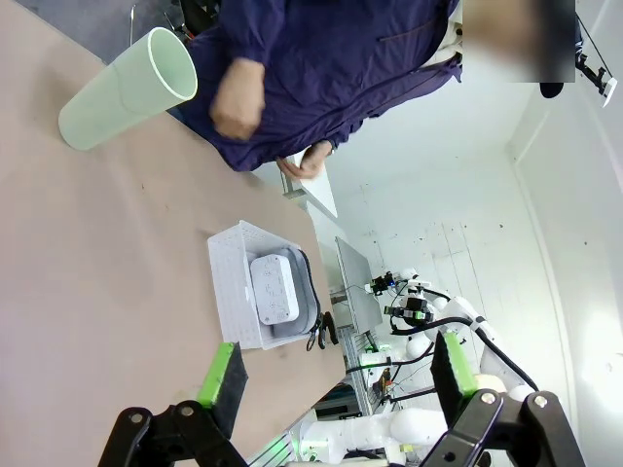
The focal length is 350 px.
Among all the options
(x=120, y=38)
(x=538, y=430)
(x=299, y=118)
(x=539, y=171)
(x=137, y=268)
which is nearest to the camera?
(x=538, y=430)

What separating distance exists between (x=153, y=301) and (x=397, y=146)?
9.849 feet

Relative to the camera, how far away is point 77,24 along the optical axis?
1.228 metres

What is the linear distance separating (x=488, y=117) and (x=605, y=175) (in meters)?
1.244

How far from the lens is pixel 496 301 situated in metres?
3.127

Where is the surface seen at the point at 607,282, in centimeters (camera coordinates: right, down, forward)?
(224.2, 33.1, 197.9)

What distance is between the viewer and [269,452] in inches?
31.47

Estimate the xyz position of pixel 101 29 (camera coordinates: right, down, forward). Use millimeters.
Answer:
(-1109, -1106, 1390)

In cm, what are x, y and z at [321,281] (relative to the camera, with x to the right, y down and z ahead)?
(3.4, 14.5, 119.2)

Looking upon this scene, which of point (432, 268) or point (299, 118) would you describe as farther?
point (432, 268)

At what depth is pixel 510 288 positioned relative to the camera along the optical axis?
3.105 m

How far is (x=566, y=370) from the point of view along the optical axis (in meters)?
2.704

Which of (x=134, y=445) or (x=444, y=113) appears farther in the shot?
(x=444, y=113)

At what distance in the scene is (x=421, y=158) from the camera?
10.965 feet

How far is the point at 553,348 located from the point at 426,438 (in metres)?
2.961

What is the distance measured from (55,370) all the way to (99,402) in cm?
6.2

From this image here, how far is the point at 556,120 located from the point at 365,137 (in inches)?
64.84

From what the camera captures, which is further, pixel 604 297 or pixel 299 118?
pixel 604 297

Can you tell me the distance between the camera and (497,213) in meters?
3.291

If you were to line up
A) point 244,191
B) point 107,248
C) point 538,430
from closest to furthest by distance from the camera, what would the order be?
point 538,430
point 107,248
point 244,191

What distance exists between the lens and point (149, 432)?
0.316ft

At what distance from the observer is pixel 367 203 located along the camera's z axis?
3718 mm

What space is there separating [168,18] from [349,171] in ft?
7.141
